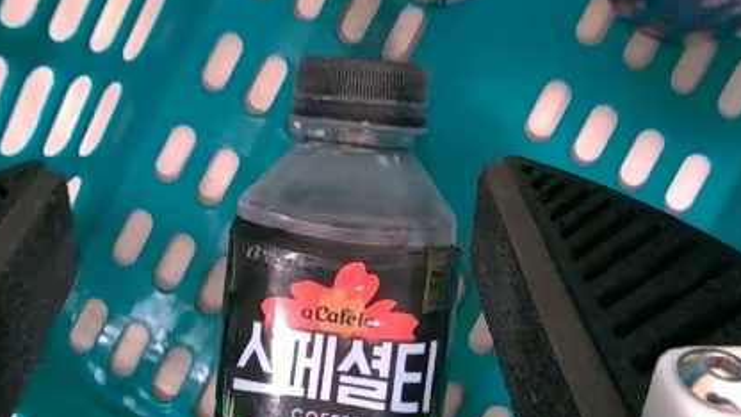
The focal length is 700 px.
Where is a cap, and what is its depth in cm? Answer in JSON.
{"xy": [335, 88], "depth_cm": 19.0}
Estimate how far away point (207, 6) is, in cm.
24.7
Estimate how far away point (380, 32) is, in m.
0.245
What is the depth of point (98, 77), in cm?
20.6
